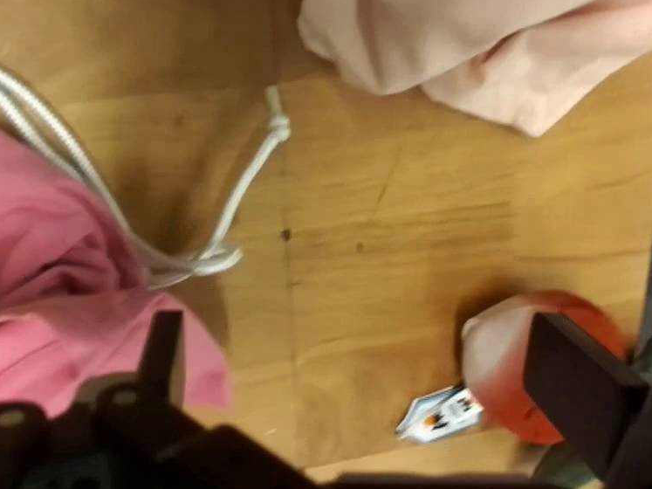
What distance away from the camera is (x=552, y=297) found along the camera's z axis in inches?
14.80

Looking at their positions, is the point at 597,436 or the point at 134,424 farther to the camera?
the point at 597,436

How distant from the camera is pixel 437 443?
1.391 feet

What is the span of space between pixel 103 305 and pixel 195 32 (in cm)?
13.6

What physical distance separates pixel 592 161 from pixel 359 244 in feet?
0.47

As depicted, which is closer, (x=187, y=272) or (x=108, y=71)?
(x=108, y=71)

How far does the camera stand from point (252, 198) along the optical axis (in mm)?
324

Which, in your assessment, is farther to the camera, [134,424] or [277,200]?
[277,200]

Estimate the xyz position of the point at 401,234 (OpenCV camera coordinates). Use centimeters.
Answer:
(4.0, -0.6, 36.2)

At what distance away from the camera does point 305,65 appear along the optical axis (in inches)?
12.24

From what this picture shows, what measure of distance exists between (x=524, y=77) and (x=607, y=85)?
76 mm

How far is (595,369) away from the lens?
0.452ft

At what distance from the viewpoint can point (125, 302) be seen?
228mm

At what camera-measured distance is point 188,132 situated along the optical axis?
0.30 m

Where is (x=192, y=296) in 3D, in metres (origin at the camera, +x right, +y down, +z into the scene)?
(-0.070, 0.027, 0.331)

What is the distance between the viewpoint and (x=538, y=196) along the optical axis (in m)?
0.39

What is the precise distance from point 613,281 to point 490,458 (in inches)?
5.46

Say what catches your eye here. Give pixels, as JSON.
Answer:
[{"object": "thin white cord", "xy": [165, 263]}]
